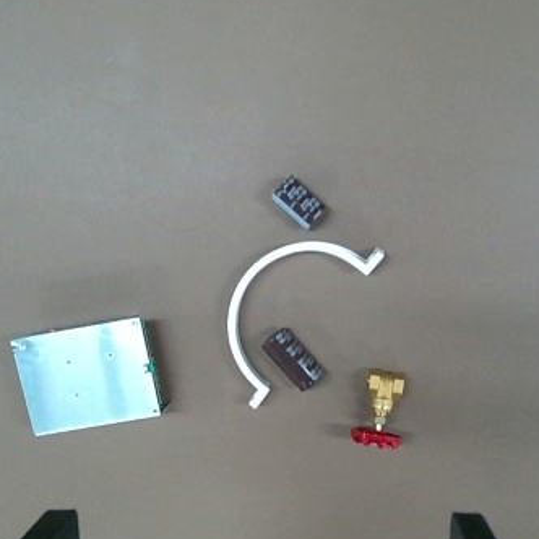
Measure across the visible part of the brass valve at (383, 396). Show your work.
Actual span ≈ 5.8 cm
Edges: (378, 430), (388, 373)
Span in pixels = √((388 - 378)² + (430 - 373)²) = 58 px
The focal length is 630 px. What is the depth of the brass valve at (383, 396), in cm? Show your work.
Depth = focal length × actual span / span in pixels = 630 × 5.8 / 58 = 63.0 cm
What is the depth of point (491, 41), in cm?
59.5
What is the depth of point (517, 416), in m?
0.646
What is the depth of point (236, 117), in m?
0.609
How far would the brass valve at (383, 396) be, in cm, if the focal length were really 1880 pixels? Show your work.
Depth = focal length × actual span / span in pixels = 1880 × 5.8 / 58 = 188.0 cm
